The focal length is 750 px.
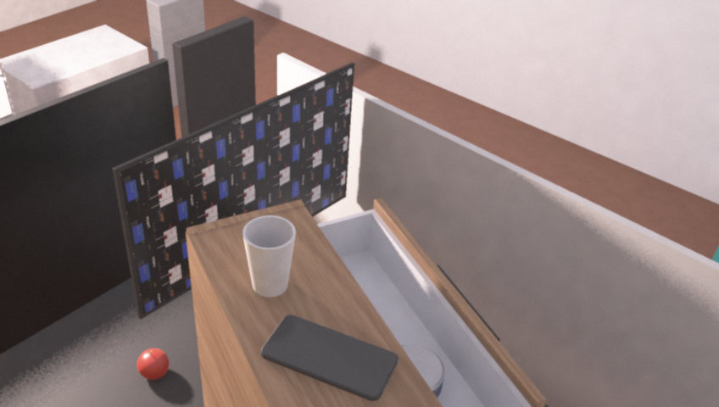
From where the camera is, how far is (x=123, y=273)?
2.239 m

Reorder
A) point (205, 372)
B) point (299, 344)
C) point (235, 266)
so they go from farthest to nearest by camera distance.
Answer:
point (205, 372) → point (235, 266) → point (299, 344)

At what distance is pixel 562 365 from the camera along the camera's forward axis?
1.697 meters

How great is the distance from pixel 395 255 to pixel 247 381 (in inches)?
12.70

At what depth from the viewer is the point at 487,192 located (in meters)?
1.618

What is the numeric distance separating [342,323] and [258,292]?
0.119 m

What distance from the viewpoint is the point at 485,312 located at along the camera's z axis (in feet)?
5.875

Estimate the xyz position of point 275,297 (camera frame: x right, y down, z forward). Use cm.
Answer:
(-10.9, 12.2, 97.1)

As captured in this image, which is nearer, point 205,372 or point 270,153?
point 205,372

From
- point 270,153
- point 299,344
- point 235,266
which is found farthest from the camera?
point 270,153

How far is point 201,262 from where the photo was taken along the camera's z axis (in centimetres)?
101.4

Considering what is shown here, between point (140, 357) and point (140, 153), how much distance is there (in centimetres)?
70.7

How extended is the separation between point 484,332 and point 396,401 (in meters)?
0.176

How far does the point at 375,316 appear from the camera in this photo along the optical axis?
0.955 metres

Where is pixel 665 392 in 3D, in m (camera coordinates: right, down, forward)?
(0.629, 0.388, 1.536)

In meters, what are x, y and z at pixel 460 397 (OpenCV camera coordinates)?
(0.136, 0.260, 1.002)

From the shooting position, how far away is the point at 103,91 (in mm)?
1888

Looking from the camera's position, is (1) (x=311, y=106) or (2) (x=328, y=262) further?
(1) (x=311, y=106)

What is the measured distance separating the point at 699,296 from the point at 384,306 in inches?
25.45

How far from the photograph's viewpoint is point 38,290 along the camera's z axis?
2.016m

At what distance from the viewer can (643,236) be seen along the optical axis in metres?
1.406
